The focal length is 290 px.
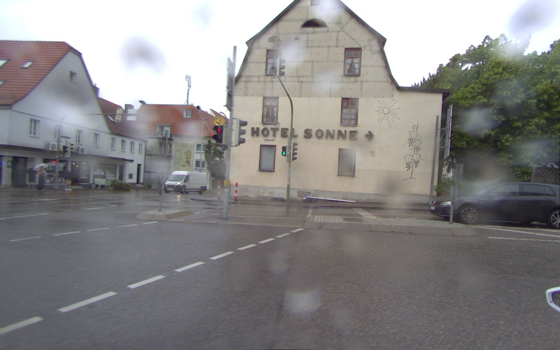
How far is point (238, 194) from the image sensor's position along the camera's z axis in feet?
62.2

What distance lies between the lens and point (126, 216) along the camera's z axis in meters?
8.68

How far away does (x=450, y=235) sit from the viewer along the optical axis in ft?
22.1

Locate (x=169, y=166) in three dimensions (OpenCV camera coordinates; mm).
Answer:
(-19896, -1705, 50815)

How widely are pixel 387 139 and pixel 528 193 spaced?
8.61 meters

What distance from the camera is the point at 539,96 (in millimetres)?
16302

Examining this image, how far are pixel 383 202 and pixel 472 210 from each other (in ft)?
25.1

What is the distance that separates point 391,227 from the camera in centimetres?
750

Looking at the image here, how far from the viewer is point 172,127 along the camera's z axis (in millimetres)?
50052

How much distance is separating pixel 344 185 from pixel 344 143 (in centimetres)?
248

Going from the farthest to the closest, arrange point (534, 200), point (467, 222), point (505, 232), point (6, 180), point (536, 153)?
point (6, 180) > point (536, 153) > point (534, 200) > point (467, 222) > point (505, 232)

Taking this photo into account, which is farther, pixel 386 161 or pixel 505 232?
pixel 386 161

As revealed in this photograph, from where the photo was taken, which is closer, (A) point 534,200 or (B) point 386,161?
(A) point 534,200

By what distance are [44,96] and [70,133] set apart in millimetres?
3659

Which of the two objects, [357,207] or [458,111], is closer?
[357,207]

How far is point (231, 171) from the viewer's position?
19066 millimetres

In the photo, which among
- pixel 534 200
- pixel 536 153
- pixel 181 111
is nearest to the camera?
pixel 534 200

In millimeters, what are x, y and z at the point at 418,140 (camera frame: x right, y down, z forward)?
(8110, -2076, 17095)

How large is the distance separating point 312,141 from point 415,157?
6.22m

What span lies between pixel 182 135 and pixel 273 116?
3614 centimetres

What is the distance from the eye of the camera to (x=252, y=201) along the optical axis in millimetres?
16622

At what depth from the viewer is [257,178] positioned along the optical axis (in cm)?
1871

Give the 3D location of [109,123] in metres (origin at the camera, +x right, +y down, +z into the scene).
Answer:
(-19.23, -5.78, 32.02)
